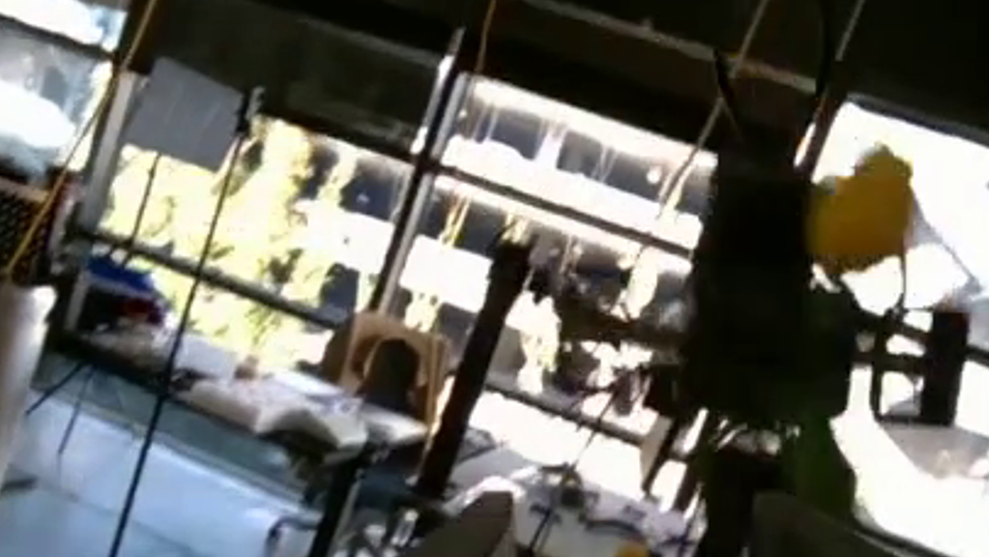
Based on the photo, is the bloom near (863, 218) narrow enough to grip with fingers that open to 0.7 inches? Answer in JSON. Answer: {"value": false}
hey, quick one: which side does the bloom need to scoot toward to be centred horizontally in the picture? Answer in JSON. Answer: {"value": "left"}
